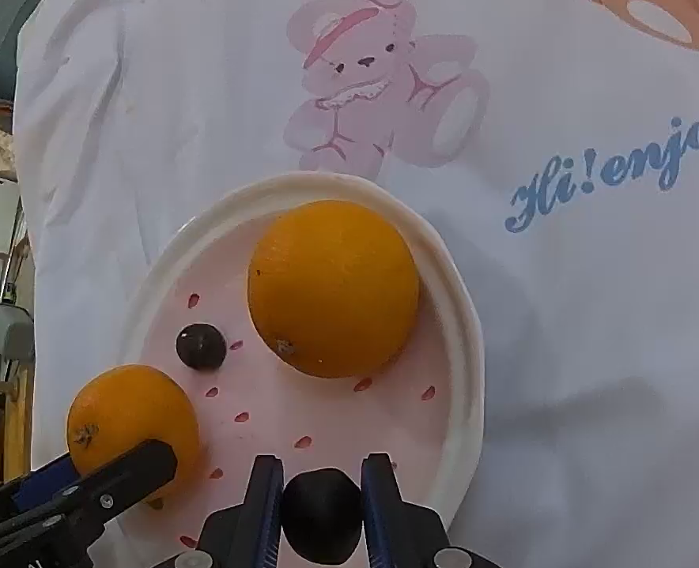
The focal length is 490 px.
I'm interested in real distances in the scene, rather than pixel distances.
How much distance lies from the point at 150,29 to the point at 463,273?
396 mm

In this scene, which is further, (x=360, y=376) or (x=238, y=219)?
(x=238, y=219)

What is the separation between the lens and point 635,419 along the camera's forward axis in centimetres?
11.9

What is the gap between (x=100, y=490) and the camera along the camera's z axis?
5.62 inches

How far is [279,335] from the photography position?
16.1 cm

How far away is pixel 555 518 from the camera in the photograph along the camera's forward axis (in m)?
0.126

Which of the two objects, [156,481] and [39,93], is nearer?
[156,481]

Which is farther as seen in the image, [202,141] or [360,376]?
[202,141]

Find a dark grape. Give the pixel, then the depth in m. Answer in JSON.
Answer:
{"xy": [322, 515], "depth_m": 0.102}

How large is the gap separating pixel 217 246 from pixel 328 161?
6.9 centimetres

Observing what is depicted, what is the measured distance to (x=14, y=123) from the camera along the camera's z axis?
377 millimetres

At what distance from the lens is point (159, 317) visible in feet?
0.811

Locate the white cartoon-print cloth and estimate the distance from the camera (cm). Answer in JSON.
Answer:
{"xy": [655, 336], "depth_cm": 12.3}

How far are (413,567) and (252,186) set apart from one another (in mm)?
187

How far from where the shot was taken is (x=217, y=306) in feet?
0.798

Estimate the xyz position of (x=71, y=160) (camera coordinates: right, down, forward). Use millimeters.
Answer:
(-238, -115, 367)

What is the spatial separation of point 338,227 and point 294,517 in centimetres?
9.1

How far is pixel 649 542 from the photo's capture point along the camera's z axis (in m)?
0.104

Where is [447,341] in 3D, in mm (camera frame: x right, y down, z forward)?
(33, 19, 160)
